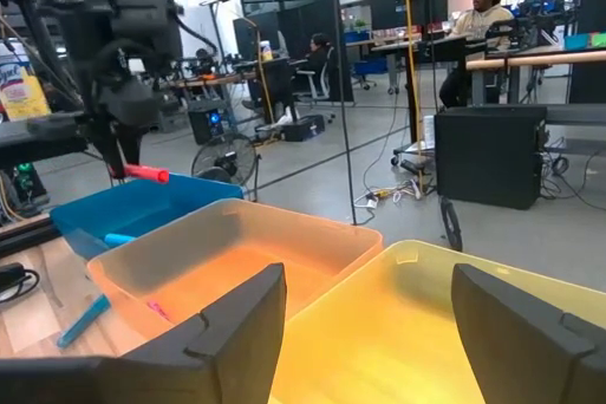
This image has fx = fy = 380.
<question>Straight-line check: does the orange tray at (x=175, y=269) lie more than 300 millimetres from the fingertips?
(1) Yes
(2) No</question>
<answer>1</answer>
<question>Should the gripper move right or left so that it ends up farther from the translucent yellow plastic tray at (x=375, y=367)?
(1) right
(2) left</question>
<answer>2</answer>
<question>If the translucent yellow plastic tray at (x=375, y=367) stays put, does the orange tray at (x=175, y=269) need a nudge closer to the camera or farther from the camera to meet it?
(1) farther
(2) closer</question>
<answer>2</answer>
<question>To be placed on the translucent yellow plastic tray at (x=375, y=367), does the orange tray at (x=175, y=269) have to go down or up in the frame?
(1) down
(2) up</question>
<answer>1</answer>
